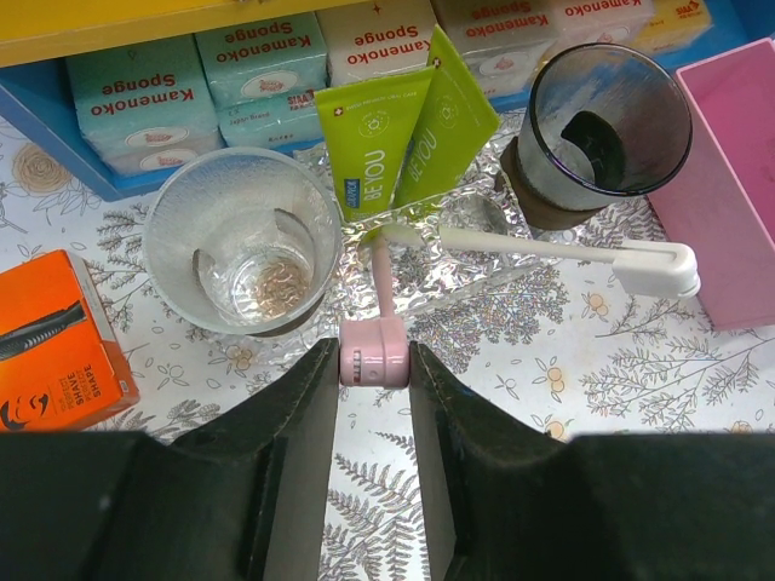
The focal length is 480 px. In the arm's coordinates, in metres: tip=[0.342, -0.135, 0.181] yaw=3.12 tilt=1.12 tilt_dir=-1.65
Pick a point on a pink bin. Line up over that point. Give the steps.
Pink bin: pixel (717, 206)
Where the gripper would land: (373, 352)
Error right in the image: about 0.227 m
Error up in the image: about 0.108 m
Image right, in the arm's axes = (cos(yaw), sin(yaw)) = (cos(3.12), sin(3.12)) = (-1.000, 0.022)
Image up, in the arm's axes = (-sin(yaw), cos(yaw)) = (-0.022, -1.000)
Move = error right * image right + error up * image up = 0.227 * (-1.000, 0.022) + 0.108 * (-0.022, -1.000) = (-0.229, -0.103) m
Target = tip + move = (0.342, -0.135) + (-0.229, -0.103) = (0.113, -0.238) m
Length of the move = sqrt((-0.229)^2 + (-0.103)^2) = 0.251 m
Lined up before moving (within 0.02 m)? 0.251 >= 0.02, so no
